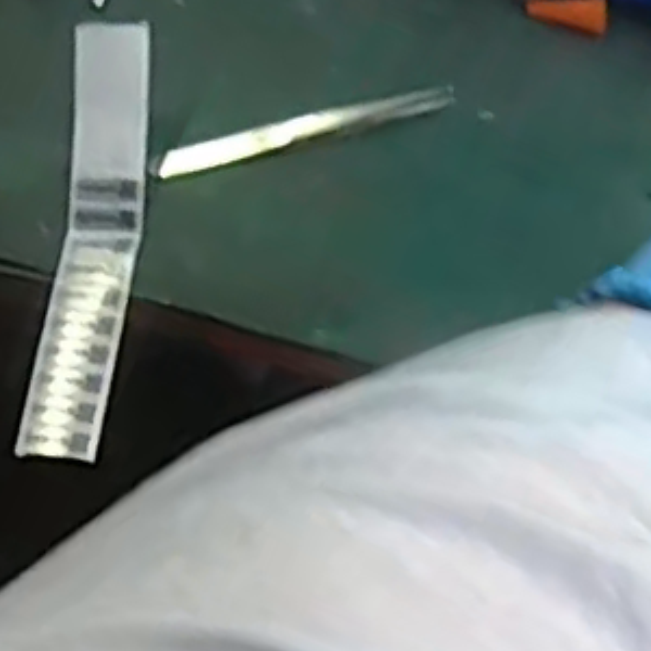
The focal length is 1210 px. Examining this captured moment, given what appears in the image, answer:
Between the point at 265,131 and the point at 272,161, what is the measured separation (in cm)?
1.6

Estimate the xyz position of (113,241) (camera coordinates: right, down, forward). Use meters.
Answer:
(-0.087, -0.035, 0.496)

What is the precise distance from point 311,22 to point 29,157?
13.8 centimetres

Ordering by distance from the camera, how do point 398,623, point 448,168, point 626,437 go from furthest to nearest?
1. point 448,168
2. point 626,437
3. point 398,623

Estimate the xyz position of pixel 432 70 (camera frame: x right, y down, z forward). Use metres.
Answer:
(0.046, -0.110, 0.517)

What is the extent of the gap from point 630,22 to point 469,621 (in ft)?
1.349

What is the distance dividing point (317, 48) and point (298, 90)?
22 mm

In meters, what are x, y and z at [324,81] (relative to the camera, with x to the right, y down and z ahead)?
(-0.001, -0.107, 0.525)

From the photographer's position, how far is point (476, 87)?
510 mm

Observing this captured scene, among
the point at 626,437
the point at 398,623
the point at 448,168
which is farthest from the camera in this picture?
the point at 448,168

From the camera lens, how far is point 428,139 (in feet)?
1.629

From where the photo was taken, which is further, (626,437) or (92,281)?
(92,281)

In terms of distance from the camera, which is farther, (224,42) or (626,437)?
(224,42)

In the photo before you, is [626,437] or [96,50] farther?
[96,50]

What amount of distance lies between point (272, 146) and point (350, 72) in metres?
0.055

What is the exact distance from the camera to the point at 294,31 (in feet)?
1.756

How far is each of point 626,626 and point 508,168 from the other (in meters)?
0.343

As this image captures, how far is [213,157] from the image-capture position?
50.0cm

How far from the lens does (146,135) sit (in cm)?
49.9

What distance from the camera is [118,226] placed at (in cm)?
49.7

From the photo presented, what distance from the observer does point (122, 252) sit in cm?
49.6

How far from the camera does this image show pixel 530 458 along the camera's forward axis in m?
0.175

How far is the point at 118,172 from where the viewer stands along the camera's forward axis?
0.499m
